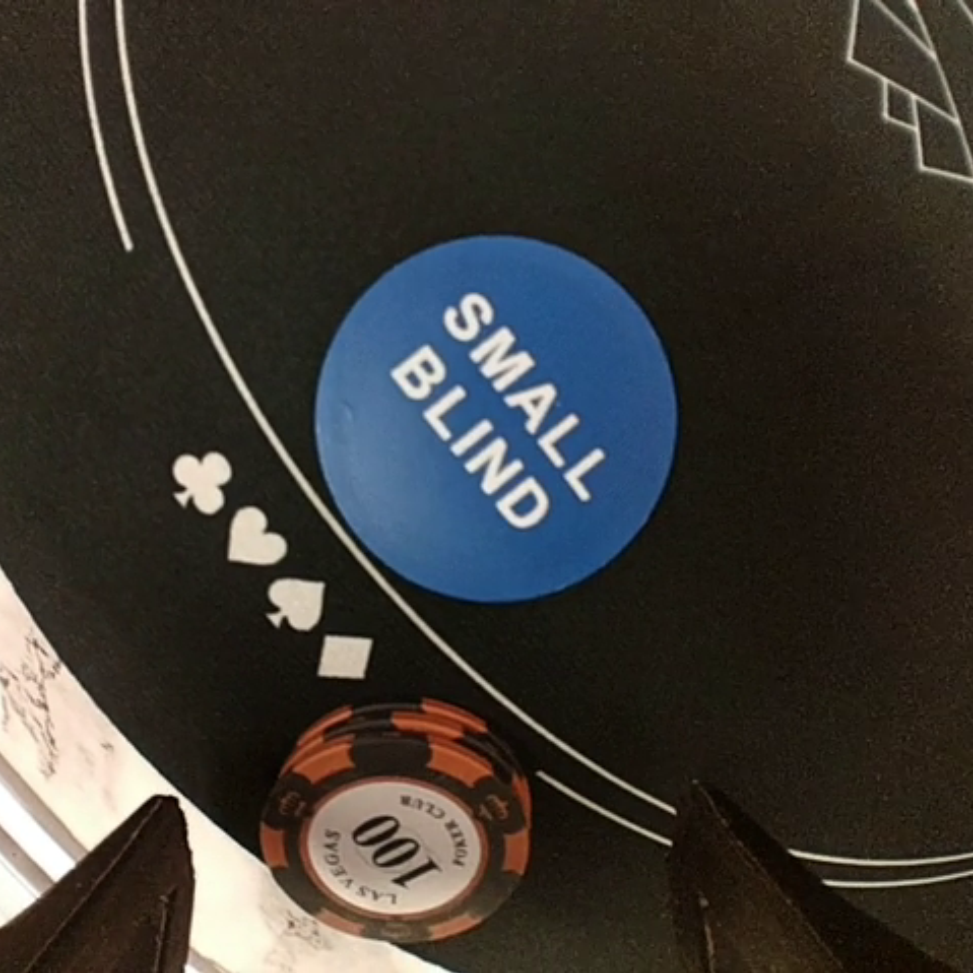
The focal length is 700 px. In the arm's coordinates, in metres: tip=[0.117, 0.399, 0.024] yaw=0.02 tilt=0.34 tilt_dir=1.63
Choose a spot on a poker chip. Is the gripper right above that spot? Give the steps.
Poker chip: pixel (395, 817)
Going straight down, the gripper lands at: (433, 836)
Gap right in the image ≈ -0.005 m
Gap up in the image ≈ 0.005 m
Image right, in the arm's axes = (cos(yaw), sin(yaw)) = (cos(0.02), sin(0.02)) = (1.000, 0.020)
Image up, in the arm's axes = (-sin(yaw), cos(yaw)) = (-0.020, 1.000)
Move = gap right × image right + gap up × image up = -0.005 × (1.000, 0.020) + 0.005 × (-0.020, 1.000) = (-0.005, 0.005) m
Target = tip + move = (0.117, 0.399) + (-0.005, 0.005) = (0.112, 0.404) m
Distance to move = √((-0.005)² + 0.005²) = 0.007 m
Lined up (within 0.02 m)? 0.007 < 0.02, so yes
